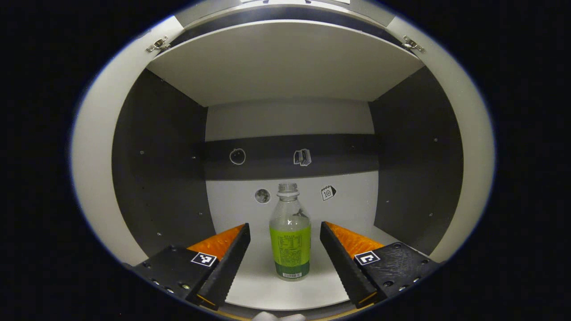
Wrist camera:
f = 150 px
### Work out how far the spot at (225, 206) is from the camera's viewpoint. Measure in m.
0.346 m.

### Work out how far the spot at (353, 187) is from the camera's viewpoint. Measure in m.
0.359 m.

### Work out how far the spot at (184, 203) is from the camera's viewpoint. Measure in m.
0.235 m.

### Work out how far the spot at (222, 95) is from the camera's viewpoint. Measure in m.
0.284 m.

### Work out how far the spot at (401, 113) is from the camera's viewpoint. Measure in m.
0.228 m.

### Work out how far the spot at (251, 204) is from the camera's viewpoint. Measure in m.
0.349 m.

